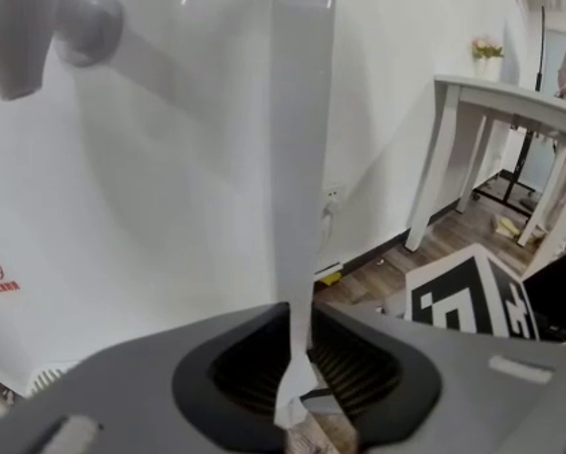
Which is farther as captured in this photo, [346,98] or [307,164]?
[346,98]

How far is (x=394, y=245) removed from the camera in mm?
853

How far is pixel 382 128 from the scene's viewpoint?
48.3 centimetres

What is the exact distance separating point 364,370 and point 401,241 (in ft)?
3.157

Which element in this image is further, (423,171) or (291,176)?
(423,171)

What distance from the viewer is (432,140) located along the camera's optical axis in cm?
62.5

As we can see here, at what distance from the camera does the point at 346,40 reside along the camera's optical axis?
310mm

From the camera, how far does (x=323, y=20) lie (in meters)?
0.047

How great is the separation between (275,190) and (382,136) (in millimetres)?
564

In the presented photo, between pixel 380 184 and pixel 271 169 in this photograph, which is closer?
pixel 271 169

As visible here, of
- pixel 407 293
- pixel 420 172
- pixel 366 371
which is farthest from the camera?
pixel 420 172

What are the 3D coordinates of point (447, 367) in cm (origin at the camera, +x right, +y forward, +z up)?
(4.6, 4.2, -4.2)

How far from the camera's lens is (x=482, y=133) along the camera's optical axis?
0.846m

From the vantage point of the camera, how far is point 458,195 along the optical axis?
3.492 ft

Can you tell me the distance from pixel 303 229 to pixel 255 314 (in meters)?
0.050

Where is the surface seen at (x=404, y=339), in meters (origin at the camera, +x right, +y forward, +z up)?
(0.043, 0.061, -0.042)

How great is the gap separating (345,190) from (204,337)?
53.0cm

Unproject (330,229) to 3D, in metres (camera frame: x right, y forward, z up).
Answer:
(0.141, 0.589, -0.007)

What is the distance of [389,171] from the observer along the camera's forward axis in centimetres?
59.0

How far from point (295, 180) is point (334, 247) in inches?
23.88

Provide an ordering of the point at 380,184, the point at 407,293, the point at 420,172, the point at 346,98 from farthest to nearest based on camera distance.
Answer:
the point at 420,172 → the point at 380,184 → the point at 346,98 → the point at 407,293

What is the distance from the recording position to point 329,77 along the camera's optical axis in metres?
0.059

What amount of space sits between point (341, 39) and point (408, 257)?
86.4 centimetres
